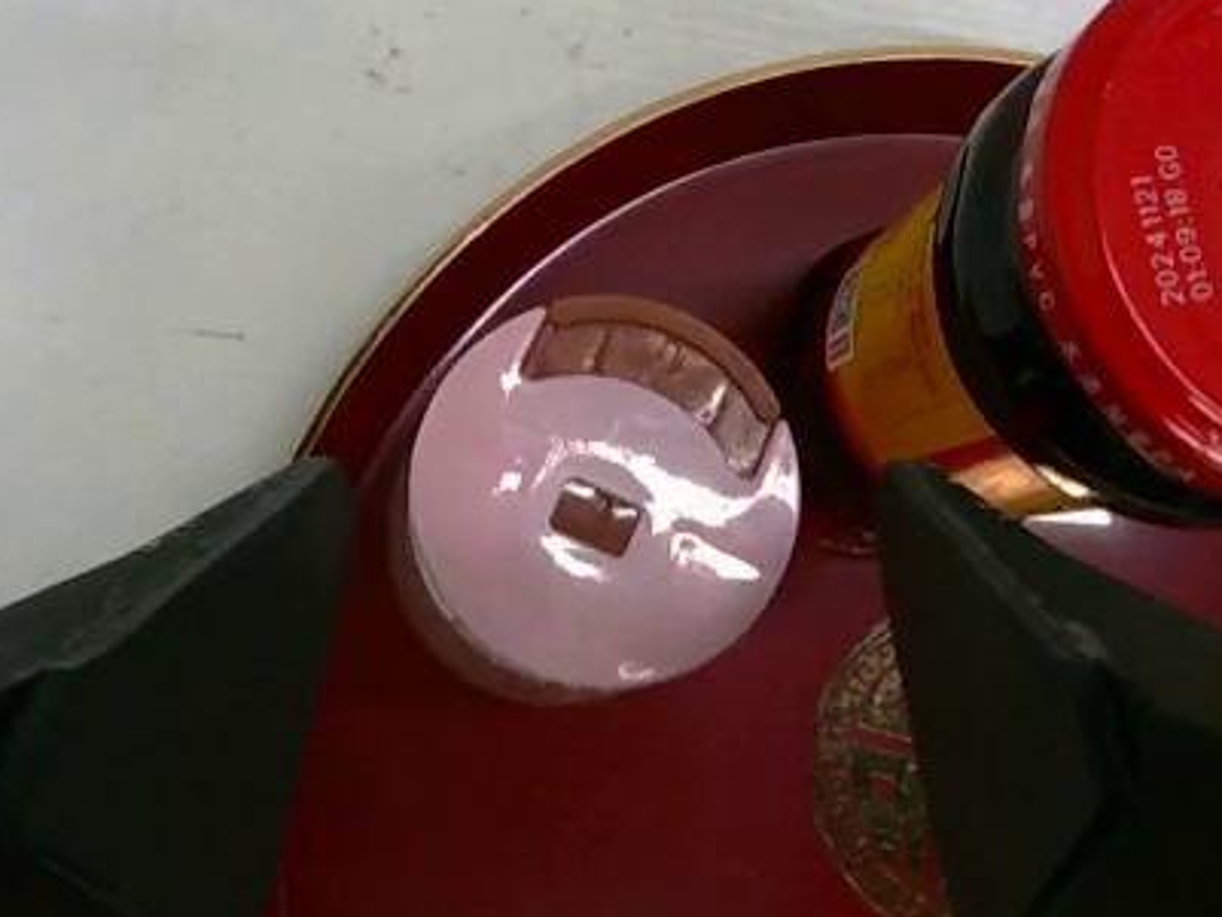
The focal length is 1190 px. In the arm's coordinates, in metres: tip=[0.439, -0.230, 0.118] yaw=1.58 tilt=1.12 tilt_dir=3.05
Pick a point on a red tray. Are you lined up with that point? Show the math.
Red tray: at (671, 875)
Spot straight below the gripper: (607, 490)
Gap right in the picture: about 0.029 m
Gap up in the picture: about -0.065 m
Picture right, in the arm's axes = (cos(yaw), sin(yaw)) = (cos(1.58), sin(1.58)) = (-0.009, 1.000)
Picture up, in the arm's axes = (-sin(yaw), cos(yaw)) = (-1.000, -0.009)
Move = gap right * picture right + gap up * picture up = 0.029 * (-0.009, 1.000) + (-0.065) * (-1.000, -0.009) = (0.065, 0.030) m
New position = tip + move = (0.439, -0.230) + (0.065, 0.030) = (0.504, -0.200) m
Distance to move = sqrt(0.065^2 + 0.030^2) = 0.072 m
Lined up (within 0.02 m)? 0.072 >= 0.02, so no
